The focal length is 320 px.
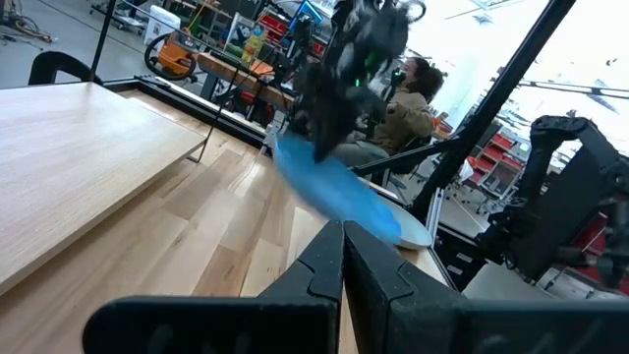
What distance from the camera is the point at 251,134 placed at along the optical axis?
0.767 meters

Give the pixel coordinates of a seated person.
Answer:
[405, 103]

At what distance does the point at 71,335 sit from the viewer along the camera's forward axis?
0.734 ft

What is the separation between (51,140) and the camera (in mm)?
320

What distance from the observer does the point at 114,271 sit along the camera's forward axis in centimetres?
28.5

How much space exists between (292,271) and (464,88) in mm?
5158

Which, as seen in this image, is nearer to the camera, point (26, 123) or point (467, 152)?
point (26, 123)

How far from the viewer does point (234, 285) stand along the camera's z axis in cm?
33.7

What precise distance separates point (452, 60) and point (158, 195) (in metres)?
5.064

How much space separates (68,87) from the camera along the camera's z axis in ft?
1.406

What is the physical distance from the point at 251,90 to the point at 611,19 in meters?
4.395

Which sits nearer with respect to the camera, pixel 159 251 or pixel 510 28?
pixel 159 251

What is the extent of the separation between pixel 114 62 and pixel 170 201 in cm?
403.3

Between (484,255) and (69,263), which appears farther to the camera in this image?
(484,255)

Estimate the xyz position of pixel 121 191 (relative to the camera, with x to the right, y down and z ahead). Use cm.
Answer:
(-19.2, 1.2, 31.1)

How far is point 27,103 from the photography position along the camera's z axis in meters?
0.352

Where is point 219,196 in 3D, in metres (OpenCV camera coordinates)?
(-0.148, 0.026, 0.485)

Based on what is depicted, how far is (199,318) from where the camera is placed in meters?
0.034
